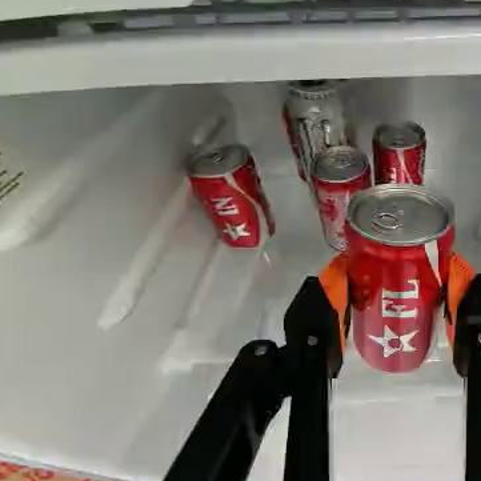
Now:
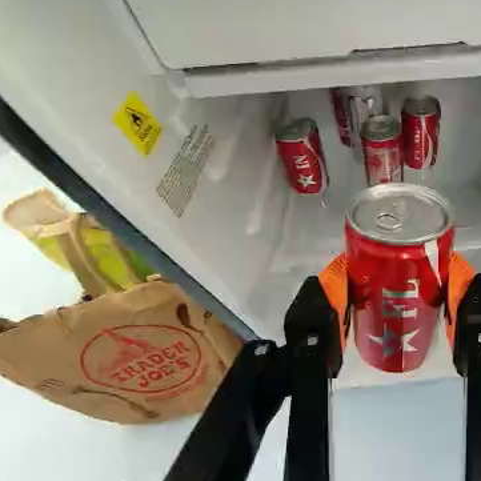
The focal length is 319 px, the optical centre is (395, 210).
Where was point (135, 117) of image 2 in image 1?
out of view
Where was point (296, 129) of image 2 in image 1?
[218, 160]
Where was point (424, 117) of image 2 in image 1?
[402, 151]
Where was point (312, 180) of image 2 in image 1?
[244, 230]
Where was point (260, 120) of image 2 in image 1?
[157, 146]
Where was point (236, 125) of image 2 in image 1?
[88, 153]
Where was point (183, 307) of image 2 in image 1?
hidden
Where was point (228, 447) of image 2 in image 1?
on the gripper
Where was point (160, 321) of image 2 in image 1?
hidden
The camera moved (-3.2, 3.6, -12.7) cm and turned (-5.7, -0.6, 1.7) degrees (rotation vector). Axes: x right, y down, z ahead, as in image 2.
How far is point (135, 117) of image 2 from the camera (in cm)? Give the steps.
In image 1: out of view, so can't triangulate
Depth ≈ 19.6 cm
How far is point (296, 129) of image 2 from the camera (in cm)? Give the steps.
In image 1: (218, 160)
Lens distortion: small
Corrected for the turn = (218, 160) rotated by (5.7, 0.6, -1.7) degrees = (217, 133)
Shift in x = 217 − 296 = -79 px
Pixels from centre = 217 − 395 = -178 px
Depth = (focal length × move right − pixels from centre × move ahead) ÷ shift = (319 × (-3.2) − (-178) × (-12.7)) ÷ (-79) = (-1020.8 − 2260.6) ÷ (-79) = -3281.4 ÷ (-79) = 41.5 cm
